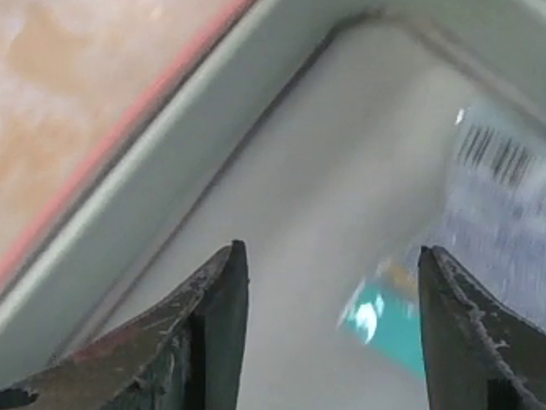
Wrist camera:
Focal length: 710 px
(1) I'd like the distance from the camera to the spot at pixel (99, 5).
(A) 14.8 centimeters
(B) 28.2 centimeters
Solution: B
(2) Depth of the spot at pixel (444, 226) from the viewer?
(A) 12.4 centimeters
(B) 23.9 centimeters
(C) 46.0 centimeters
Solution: B
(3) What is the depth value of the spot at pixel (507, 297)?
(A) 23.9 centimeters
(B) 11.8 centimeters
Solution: A
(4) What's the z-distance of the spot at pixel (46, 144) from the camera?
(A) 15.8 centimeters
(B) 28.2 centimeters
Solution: B
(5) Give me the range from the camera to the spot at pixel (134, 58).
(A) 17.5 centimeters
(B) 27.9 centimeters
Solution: B
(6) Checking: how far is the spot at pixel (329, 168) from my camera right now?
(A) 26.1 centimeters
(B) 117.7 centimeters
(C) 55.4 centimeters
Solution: A
